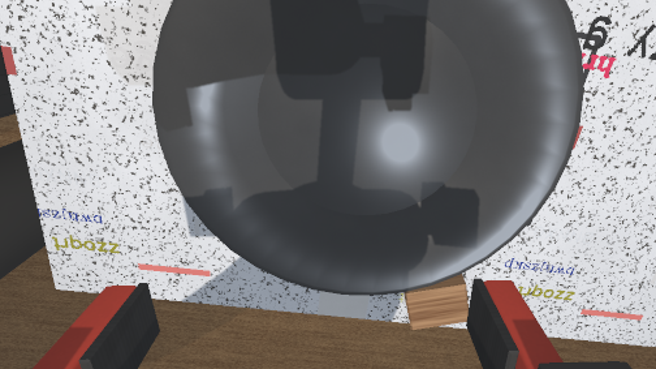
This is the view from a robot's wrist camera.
Q: From where the fingers are now, what move reaches the block? Give all three directions. A rough figure will do.
A: Right: 7 cm; down: 9 cm; forward: 8 cm
Q: am i left of the plate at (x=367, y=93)
A: Yep
Q: Check the distance from my fingertips to the point at (x=395, y=200). A rough figure will do.
A: 11 cm
Q: What is the forward (approach-axis) distance from the jaw tips to the plate? A rough figure will do.
A: 10 cm
Q: In the wrist image, what vertical offset does the plate have from the end effector's pointing axis? A rough figure will do.
A: Up: 4 cm
